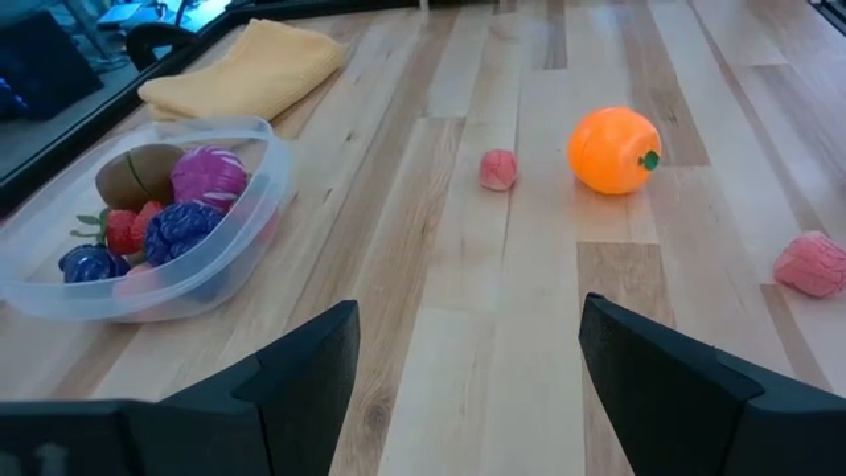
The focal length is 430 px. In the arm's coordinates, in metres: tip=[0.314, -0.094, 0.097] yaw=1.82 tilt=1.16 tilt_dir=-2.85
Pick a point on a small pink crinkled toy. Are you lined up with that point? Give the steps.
Small pink crinkled toy: at (809, 269)
Spot straight below the gripper: (477, 472)
Offset right in the picture ≈ 0.171 m
Offset up in the picture ≈ 0.077 m
Picture right, in the arm's axes = (cos(yaw), sin(yaw)) = (cos(1.82), sin(1.82)) = (-0.247, 0.969)
Picture up, in the arm's axes = (-sin(yaw), cos(yaw)) = (-0.969, -0.247)
Move = offset right × picture right + offset up × picture up = 0.171 × (-0.247, 0.969) + 0.077 × (-0.969, -0.247) = (-0.117, 0.147) m
Goal = tip + move = (0.314, -0.094) + (-0.117, 0.147) = (0.197, 0.053) m
Distance to move = √((-0.117)² + 0.147²) = 0.188 m
Lined up (within 0.02 m)? 0.188 ≥ 0.02, so no
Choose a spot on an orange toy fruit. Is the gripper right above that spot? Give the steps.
Orange toy fruit: at (615, 140)
Spot straight below the gripper: (477, 472)
Offset right in the picture ≈ 0.100 m
Offset up in the picture ≈ 0.166 m
Picture right, in the arm's axes = (cos(yaw), sin(yaw)) = (cos(1.82), sin(1.82)) = (-0.247, 0.969)
Picture up, in the arm's axes = (-sin(yaw), cos(yaw)) = (-0.969, -0.247)
Move = offset right × picture right + offset up × picture up = 0.100 × (-0.247, 0.969) + 0.166 × (-0.969, -0.247) = (-0.186, 0.056) m
Goal = tip + move = (0.314, -0.094) + (-0.186, 0.056) = (0.128, -0.038) m
Distance to move = √((-0.186)² + 0.056²) = 0.194 m
Lined up (within 0.02 m)? 0.194 ≥ 0.02, so no
